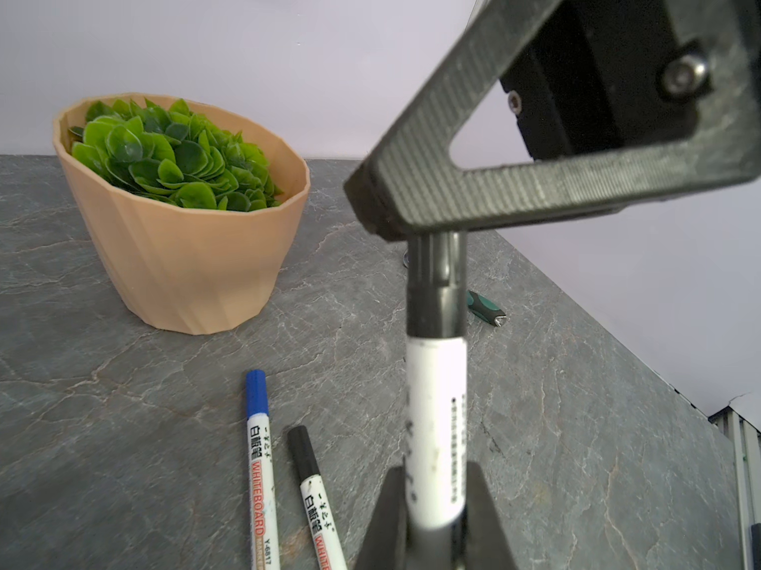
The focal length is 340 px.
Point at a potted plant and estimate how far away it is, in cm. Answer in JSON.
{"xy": [191, 194], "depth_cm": 20.5}
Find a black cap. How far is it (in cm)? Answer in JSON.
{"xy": [297, 437], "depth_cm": 23.2}
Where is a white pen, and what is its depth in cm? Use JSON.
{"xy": [264, 541], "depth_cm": 18.8}
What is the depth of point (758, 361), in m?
0.516
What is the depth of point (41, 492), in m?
0.175
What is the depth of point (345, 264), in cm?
39.5
